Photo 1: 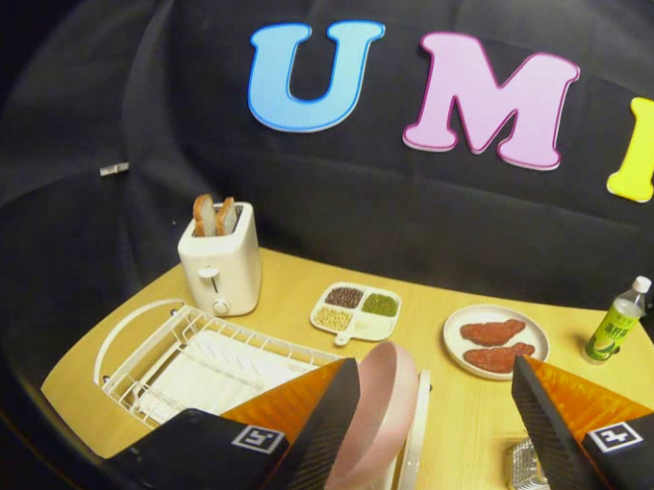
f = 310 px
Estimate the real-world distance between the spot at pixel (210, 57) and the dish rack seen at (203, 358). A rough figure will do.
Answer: 30 inches.
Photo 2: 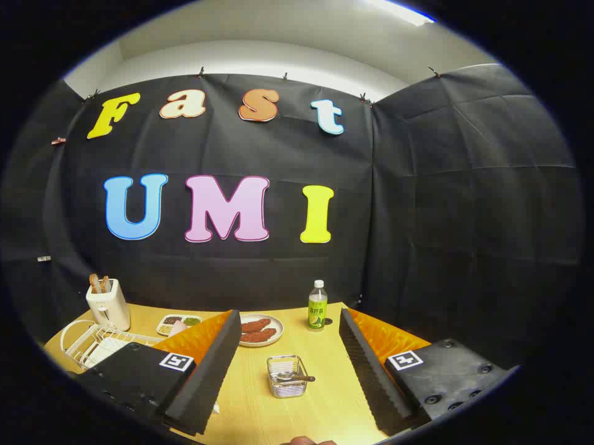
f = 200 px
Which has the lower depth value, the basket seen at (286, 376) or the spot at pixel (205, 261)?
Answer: The basket seen at (286, 376).
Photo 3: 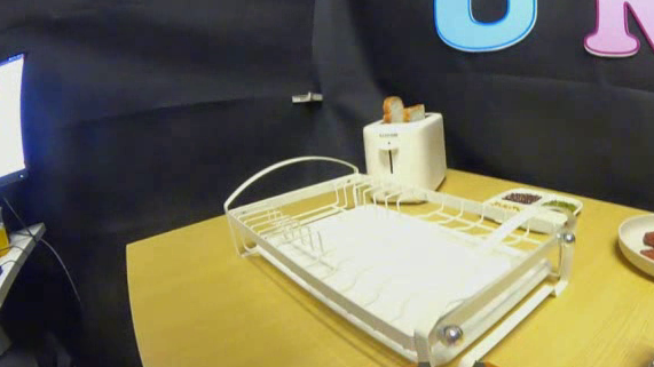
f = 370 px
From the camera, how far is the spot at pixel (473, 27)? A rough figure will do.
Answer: 29 inches.
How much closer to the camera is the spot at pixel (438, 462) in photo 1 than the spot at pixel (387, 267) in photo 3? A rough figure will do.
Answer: 6 inches.
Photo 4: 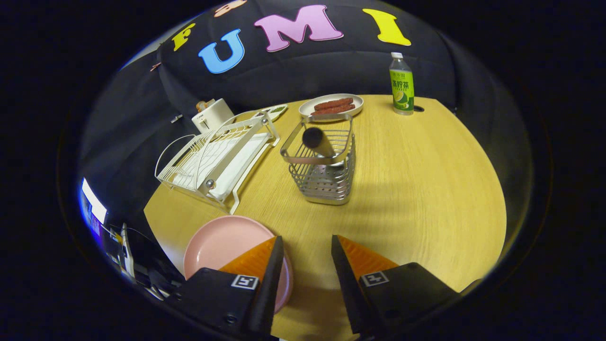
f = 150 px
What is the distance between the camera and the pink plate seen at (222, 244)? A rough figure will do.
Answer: 8 inches.
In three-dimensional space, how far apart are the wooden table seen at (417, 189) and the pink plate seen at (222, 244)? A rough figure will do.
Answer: 12 inches.
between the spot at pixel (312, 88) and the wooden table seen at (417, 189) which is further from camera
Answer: The spot at pixel (312, 88).
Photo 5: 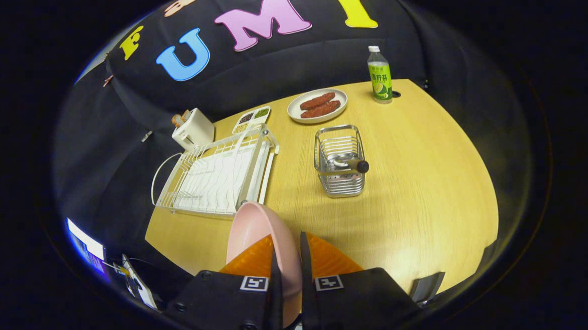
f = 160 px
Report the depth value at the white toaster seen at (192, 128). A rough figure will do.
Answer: 21 inches.
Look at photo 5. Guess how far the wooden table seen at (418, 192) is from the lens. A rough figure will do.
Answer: 9 inches.
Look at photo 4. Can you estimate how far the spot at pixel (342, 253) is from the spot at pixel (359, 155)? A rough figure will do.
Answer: 8 inches.
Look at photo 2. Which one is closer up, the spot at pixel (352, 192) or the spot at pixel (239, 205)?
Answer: The spot at pixel (239, 205).
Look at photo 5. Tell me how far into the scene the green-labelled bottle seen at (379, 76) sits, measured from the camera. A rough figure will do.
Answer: 13 inches.
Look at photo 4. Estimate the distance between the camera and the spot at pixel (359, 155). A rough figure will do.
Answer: 11 inches.
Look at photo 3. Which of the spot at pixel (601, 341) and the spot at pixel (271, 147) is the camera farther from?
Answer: The spot at pixel (271, 147).
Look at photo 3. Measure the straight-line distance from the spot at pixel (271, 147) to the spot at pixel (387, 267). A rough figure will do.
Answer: 30 inches.
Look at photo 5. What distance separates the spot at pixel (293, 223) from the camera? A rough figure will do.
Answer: 11 inches.
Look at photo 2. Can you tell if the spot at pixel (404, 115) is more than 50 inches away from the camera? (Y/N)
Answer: N.
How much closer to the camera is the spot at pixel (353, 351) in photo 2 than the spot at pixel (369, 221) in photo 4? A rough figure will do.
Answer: 3 inches.
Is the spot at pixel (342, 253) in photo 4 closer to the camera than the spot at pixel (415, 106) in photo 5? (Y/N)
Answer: Y.
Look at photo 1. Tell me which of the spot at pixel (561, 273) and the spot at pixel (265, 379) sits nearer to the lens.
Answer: The spot at pixel (265, 379).
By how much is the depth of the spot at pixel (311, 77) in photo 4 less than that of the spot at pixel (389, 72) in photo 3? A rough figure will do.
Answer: 18 inches.
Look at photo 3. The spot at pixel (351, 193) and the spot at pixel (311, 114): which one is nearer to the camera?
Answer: The spot at pixel (351, 193).
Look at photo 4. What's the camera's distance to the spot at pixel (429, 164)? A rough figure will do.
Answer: 8 inches.
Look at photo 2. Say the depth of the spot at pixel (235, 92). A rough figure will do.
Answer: 29 inches.
